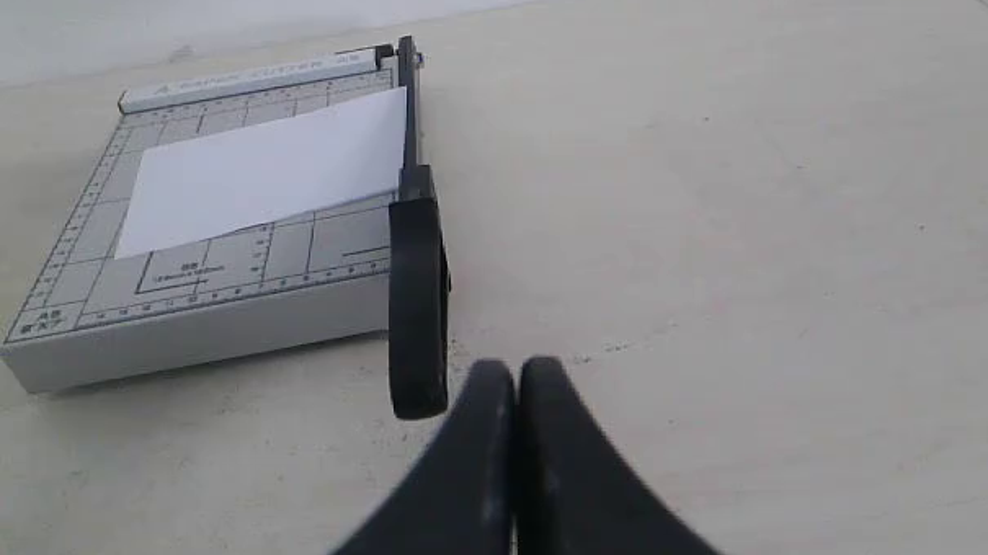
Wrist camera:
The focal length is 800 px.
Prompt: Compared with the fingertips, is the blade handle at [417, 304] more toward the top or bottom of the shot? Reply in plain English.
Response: The blade handle at [417, 304] is closer to the top edge than the fingertips.

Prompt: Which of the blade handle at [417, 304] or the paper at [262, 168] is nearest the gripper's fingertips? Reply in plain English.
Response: I'd say the blade handle.

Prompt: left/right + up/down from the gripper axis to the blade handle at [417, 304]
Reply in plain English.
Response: It's 0.034 m to the left and 0.061 m down in the gripper's frame.

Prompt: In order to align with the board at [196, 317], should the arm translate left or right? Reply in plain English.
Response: For the board at [196, 317], it's left.

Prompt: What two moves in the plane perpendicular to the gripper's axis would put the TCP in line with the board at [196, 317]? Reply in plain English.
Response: The in-plane displacement from the gripper axis to the board at [196, 317] amounts to 0.138 m to the left and 0.098 m down.

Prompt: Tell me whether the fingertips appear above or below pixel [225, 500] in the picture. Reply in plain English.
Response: In the picture, the fingertips are above pixel [225, 500].

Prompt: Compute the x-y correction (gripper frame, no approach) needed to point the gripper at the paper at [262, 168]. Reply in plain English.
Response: The in-plane displacement from the gripper axis to the paper at [262, 168] amounts to 0.136 m to the left and 0.065 m down.

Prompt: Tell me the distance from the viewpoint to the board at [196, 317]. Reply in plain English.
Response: Depth: 0.352 m.

